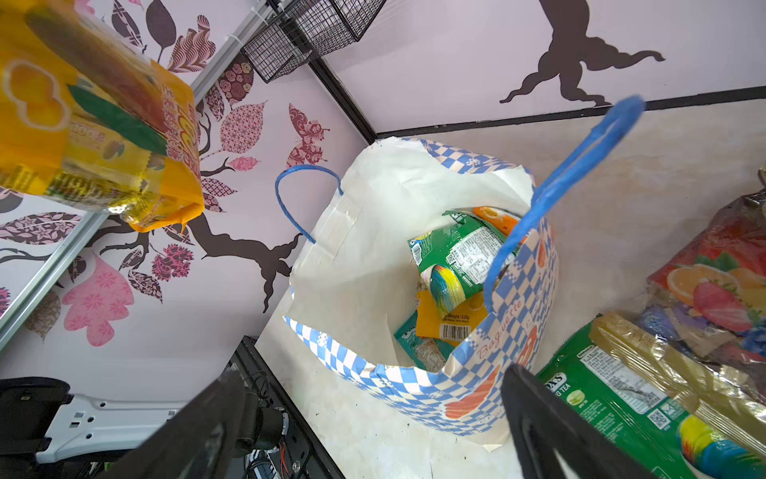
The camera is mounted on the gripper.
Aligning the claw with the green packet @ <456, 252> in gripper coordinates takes 4.4 inches right and 4.1 inches down.
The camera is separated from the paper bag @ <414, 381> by 7.4 inches.
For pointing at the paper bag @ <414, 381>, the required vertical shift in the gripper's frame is down.
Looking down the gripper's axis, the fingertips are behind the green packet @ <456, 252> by 10.2 inches.
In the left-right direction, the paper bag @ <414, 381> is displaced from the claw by 1.1 inches right.
